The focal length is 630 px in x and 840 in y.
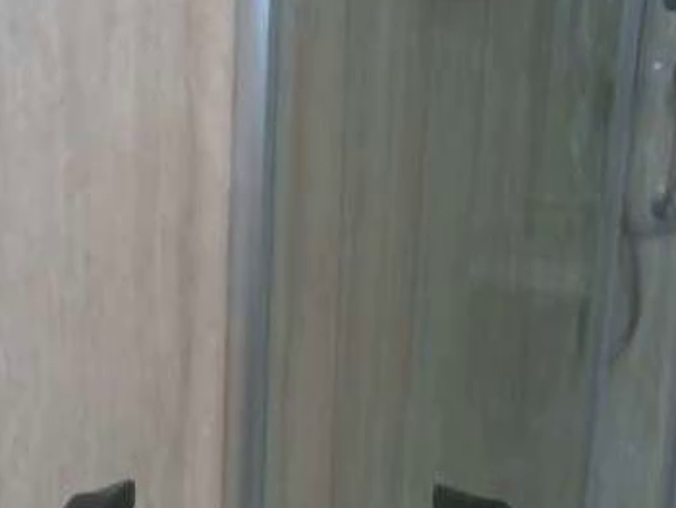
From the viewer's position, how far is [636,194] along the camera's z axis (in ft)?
1.976

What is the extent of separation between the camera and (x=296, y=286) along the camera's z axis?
28.42 inches

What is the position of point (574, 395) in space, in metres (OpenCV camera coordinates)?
(0.220, 0.100, 0.625)

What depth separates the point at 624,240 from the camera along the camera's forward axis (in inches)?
23.89

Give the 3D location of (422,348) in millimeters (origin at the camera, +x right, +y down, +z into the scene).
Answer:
(86, 75, 678)

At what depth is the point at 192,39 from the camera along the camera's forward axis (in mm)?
630

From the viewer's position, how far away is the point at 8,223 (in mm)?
442

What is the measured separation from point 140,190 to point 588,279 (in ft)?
1.376

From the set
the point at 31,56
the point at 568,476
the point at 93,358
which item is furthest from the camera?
the point at 568,476

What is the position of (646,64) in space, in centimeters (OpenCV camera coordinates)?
(26.3, -12.2, 59.3)

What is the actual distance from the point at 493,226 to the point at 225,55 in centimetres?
31.2

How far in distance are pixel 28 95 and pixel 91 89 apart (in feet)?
0.213

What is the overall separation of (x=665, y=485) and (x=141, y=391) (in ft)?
1.623

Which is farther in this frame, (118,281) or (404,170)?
(404,170)

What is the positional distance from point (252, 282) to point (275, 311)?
38 mm

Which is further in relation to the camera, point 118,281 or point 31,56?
point 118,281

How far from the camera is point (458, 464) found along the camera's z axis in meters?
0.669

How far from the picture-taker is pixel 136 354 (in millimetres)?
584

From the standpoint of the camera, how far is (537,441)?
25.24 inches

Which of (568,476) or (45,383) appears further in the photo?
(568,476)

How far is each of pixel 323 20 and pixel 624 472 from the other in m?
0.451

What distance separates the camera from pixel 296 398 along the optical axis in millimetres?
730

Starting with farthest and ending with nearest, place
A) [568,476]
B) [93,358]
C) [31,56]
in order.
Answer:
[568,476]
[93,358]
[31,56]
